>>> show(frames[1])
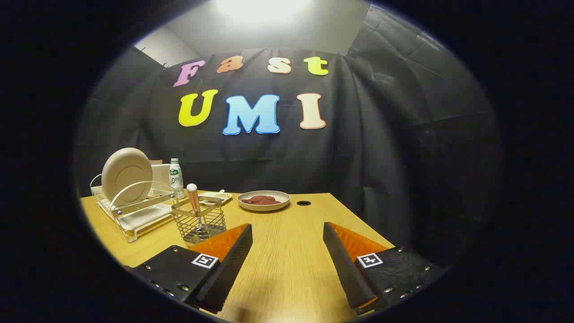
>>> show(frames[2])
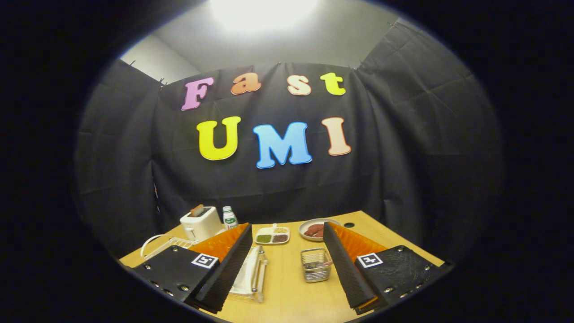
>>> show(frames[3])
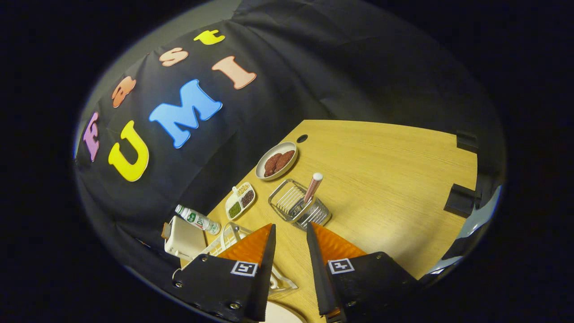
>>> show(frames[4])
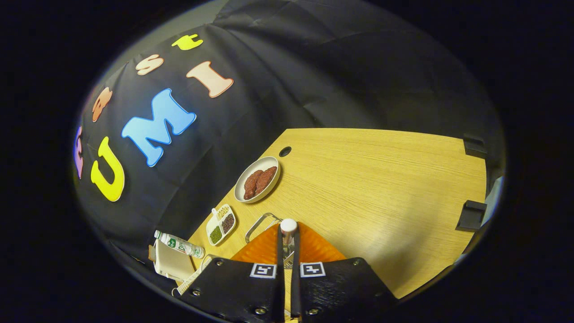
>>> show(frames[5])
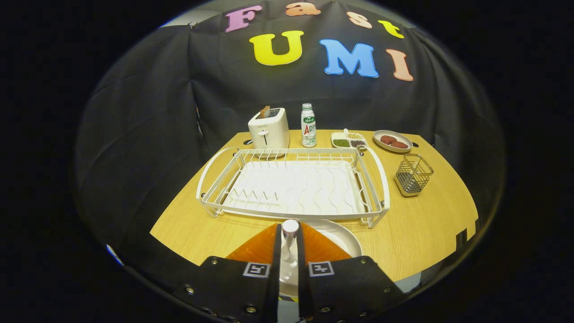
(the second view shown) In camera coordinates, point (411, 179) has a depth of 655 millimetres.
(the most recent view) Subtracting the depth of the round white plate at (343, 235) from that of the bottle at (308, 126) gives 306 millimetres.
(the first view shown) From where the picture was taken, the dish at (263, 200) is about 534 millimetres away.
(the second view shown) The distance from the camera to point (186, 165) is 809 millimetres.
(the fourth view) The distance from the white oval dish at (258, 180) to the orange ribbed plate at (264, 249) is 359 millimetres.
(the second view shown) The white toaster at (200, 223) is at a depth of 461 millimetres.
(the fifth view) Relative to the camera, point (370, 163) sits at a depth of 444 millimetres.
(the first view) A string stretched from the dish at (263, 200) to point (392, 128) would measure 727 millimetres.
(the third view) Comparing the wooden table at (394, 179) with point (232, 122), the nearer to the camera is the wooden table at (394, 179).
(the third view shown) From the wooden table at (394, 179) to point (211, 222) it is 578 millimetres.
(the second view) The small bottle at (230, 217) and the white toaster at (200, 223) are 134 millimetres apart.
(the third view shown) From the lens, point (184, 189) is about 633 millimetres away.
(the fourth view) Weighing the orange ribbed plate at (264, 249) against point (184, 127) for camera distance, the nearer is the orange ribbed plate at (264, 249).
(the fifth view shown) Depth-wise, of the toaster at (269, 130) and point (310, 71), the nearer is the toaster at (269, 130).
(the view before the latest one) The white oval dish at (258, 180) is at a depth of 443 millimetres.
